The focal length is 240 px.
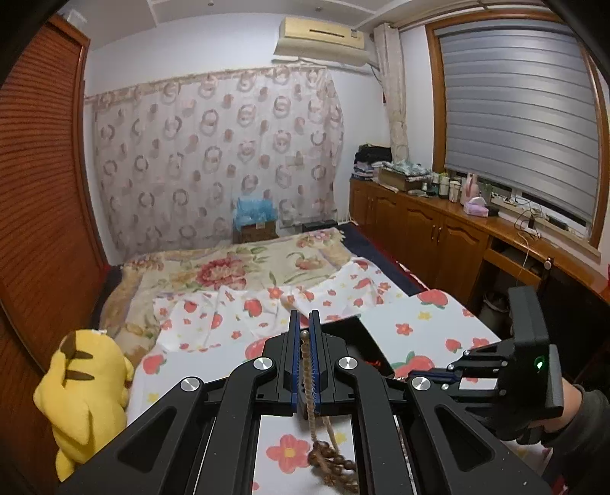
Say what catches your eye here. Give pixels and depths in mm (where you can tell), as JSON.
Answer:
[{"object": "yellow plush toy", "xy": [84, 385]}, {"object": "louvred wooden wardrobe", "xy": [42, 209]}, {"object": "long bead necklace", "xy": [332, 453]}, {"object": "floral blanket", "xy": [236, 267], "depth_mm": 1186}]

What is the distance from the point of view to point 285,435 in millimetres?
243

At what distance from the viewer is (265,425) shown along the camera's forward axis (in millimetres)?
255

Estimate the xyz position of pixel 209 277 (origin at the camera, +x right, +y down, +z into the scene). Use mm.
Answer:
(-475, 91, 1106)

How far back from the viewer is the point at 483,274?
3.740 ft

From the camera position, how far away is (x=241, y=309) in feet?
2.801

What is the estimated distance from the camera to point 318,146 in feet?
6.511

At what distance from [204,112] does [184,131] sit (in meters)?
0.228

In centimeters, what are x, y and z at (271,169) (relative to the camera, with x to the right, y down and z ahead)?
(-29.8, -80.2, 198.0)

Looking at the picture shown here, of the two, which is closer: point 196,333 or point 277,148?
point 196,333

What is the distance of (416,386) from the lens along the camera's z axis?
6.2 cm

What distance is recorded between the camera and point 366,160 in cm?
203.2

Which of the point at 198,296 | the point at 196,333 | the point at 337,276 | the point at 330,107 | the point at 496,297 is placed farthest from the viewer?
the point at 330,107

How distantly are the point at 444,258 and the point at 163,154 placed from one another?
7.494 ft

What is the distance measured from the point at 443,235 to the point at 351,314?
1.018m

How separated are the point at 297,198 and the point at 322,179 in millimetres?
308

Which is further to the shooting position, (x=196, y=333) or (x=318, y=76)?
(x=318, y=76)

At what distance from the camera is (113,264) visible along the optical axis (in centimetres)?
172.0
